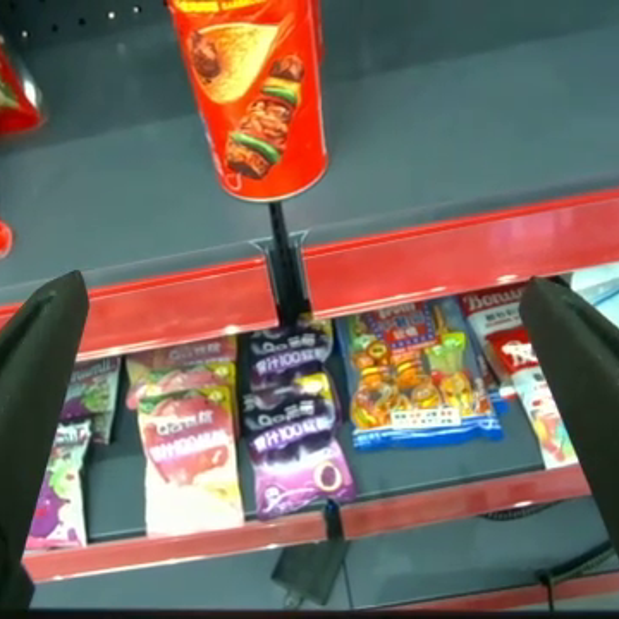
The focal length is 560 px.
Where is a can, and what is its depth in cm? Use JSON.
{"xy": [250, 40], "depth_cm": 25.1}
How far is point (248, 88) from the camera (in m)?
0.27
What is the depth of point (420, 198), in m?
0.30
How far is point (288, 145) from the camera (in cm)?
29.5
